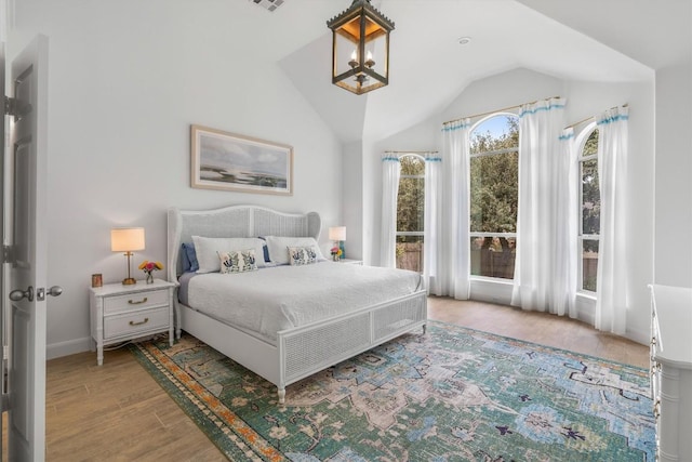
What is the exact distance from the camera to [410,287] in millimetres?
3418

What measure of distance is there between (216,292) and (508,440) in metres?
2.39

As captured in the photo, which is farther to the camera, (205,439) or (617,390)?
(617,390)

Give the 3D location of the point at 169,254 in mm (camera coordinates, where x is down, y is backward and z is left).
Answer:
(261, -3559, 1942)

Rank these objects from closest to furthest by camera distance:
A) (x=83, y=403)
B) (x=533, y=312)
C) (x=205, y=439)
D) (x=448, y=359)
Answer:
1. (x=205, y=439)
2. (x=83, y=403)
3. (x=448, y=359)
4. (x=533, y=312)

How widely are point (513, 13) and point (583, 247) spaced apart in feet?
9.68

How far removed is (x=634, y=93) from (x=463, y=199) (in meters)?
2.29

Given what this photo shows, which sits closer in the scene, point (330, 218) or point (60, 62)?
point (60, 62)

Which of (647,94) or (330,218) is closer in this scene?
(647,94)

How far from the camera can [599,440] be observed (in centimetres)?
185

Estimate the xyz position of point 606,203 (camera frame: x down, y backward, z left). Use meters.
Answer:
(-0.31, -3.67, -2.95)

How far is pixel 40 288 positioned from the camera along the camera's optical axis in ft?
3.81

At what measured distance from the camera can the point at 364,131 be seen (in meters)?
5.27

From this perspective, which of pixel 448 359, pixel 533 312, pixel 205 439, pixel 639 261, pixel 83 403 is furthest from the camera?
pixel 533 312

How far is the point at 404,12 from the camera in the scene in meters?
3.51

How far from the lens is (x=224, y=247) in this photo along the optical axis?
365 cm

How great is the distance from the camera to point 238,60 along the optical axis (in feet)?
13.8

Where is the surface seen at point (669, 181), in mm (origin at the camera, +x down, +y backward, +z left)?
(-445, -2898, -2898)

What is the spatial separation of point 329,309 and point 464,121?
4.03 metres

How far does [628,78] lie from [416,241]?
345 cm

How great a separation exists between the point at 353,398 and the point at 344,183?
3.97m

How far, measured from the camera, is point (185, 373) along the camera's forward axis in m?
2.62

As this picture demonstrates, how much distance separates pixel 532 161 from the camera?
177 inches
